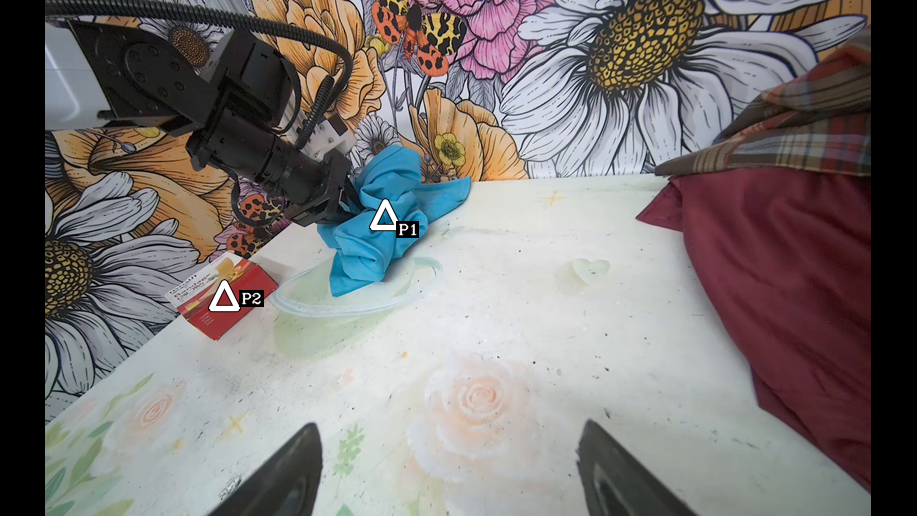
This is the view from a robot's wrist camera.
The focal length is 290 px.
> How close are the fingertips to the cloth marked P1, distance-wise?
About 314 mm.
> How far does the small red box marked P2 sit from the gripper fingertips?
About 425 mm.
